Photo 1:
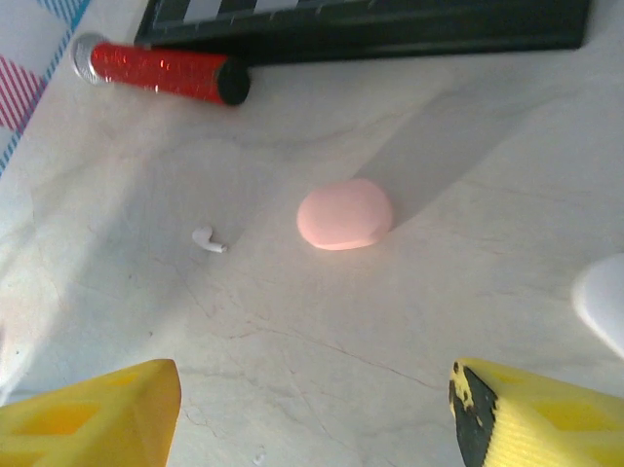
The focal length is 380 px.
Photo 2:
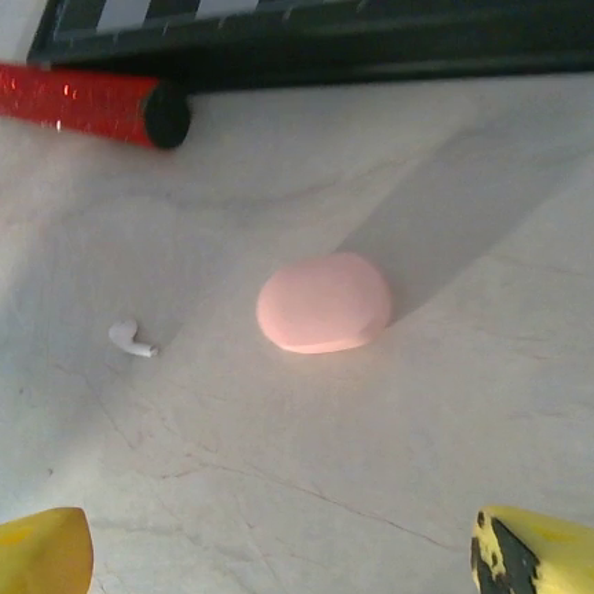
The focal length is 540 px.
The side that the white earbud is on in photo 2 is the left.
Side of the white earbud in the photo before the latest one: left.
